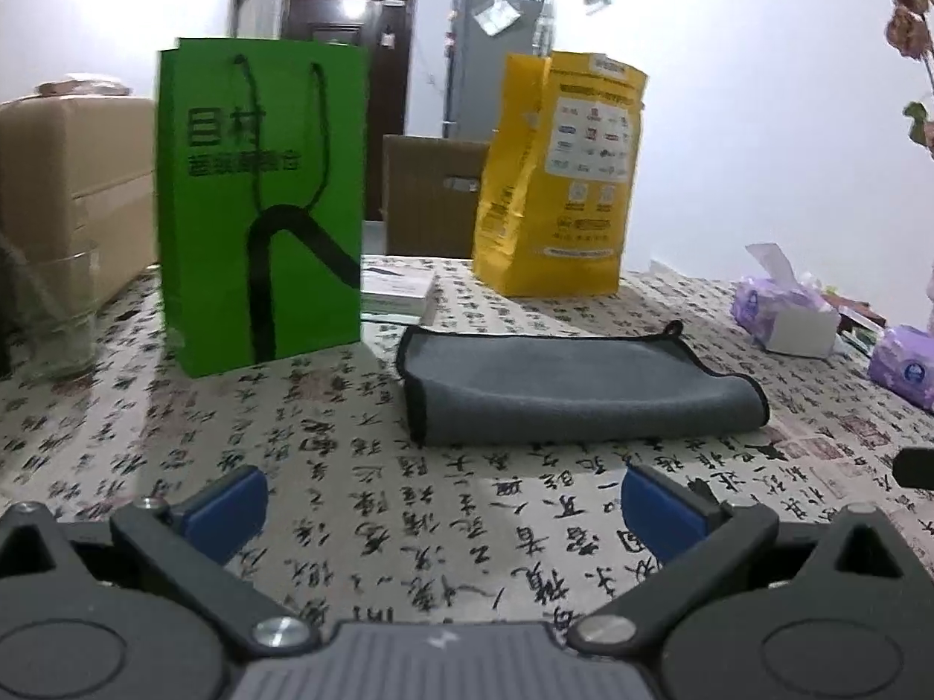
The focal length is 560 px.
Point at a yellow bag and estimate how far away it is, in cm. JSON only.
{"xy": [550, 228], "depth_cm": 66.1}
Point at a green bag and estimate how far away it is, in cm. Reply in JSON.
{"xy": [260, 137], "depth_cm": 40.4}
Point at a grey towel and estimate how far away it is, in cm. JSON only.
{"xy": [570, 400], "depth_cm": 38.8}
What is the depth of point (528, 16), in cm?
291.3
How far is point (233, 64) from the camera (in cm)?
37.0
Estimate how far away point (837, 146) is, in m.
0.903
